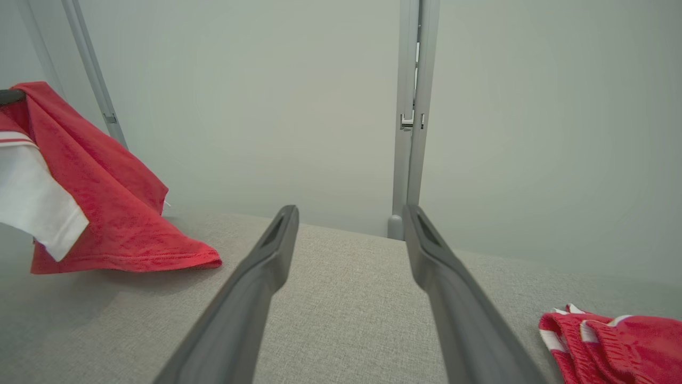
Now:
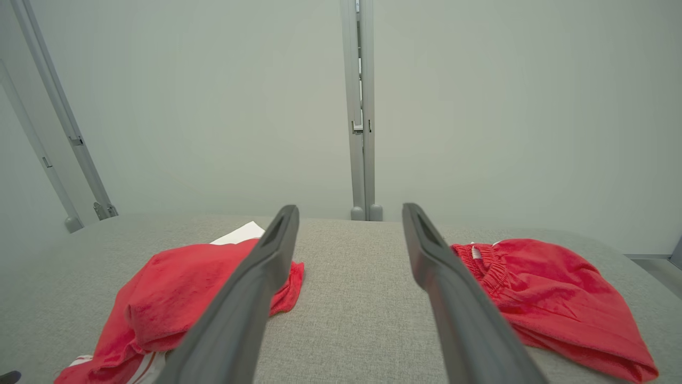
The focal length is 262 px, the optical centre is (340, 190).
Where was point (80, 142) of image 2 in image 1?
[114, 119]
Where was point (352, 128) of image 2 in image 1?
[401, 122]
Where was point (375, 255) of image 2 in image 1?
[426, 307]
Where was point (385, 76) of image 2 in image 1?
[448, 63]
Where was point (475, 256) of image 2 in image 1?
[584, 338]
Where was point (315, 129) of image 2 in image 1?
[356, 123]
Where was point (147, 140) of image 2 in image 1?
[178, 123]
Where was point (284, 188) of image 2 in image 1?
[315, 187]
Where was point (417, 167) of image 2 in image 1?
[476, 178]
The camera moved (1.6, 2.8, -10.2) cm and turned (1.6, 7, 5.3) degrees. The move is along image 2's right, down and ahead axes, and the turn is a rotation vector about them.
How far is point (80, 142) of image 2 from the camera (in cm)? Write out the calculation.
Match in image 1: (114, 119)
Lens distortion: too large to triangulate
Depth by eye ≈ 87.3 cm
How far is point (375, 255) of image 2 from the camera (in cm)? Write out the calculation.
Match in image 1: (426, 307)
Lens distortion: small
Without the rotation = (426, 307) rotated by (-1.6, -7, -5.3) degrees = (403, 305)
Shift in y = 305 − 255 = 50 px
Pixels from centre = 305 − 190 = 115 px
Depth = (focal length × move down − pixels from centre × move ahead) ÷ shift = (262 × 2.8 − 115 × (-10.2)) ÷ 50 = (733.6 − (-1173)) ÷ 50 = 1906.6 ÷ 50 = 38.1 cm
